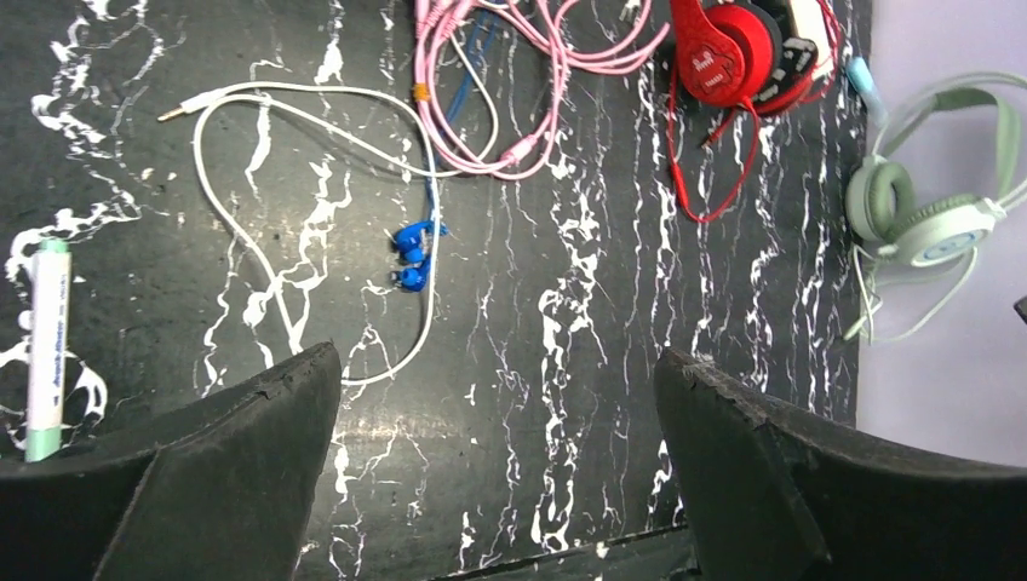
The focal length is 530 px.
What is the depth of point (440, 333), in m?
0.38
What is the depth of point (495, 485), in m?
0.40
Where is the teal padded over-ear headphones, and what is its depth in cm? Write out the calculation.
Location: (925, 235)
Edge pixels: (936, 85), (936, 264)
Size in pixels = 264 - 85 = 179 px
True size ≈ 22.0 cm
Depth = focal length · true size / size in pixels = 530 · 22.0 / 179 = 65.1 cm
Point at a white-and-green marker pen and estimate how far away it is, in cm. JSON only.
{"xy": [51, 260], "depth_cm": 25.7}
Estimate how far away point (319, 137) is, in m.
0.33
